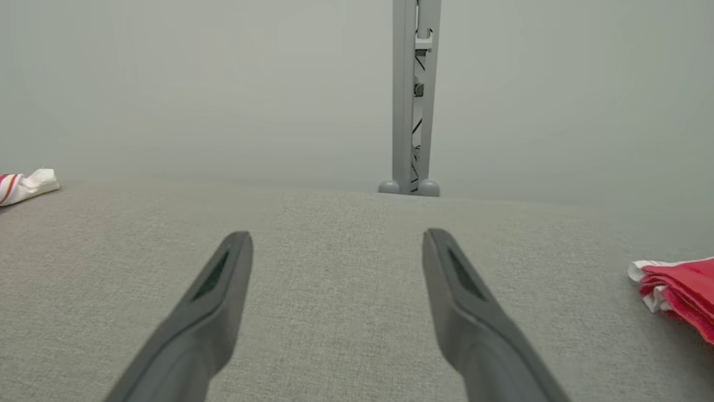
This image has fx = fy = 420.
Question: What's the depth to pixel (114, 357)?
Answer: 28.3cm from the camera.

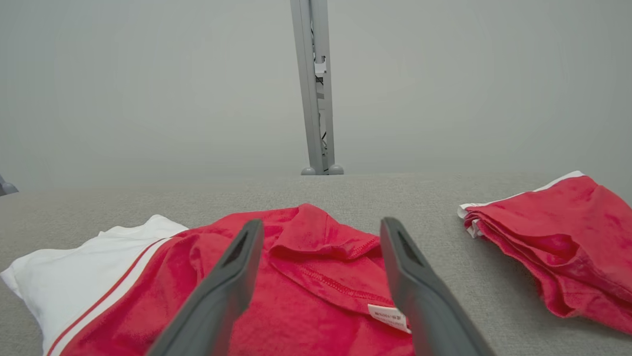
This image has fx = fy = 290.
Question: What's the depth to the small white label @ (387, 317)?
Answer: 18.4cm from the camera.

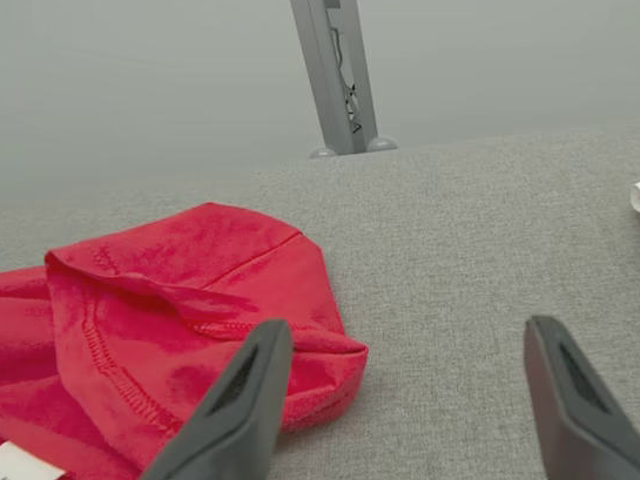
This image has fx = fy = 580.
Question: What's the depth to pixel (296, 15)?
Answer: 65.9cm from the camera.

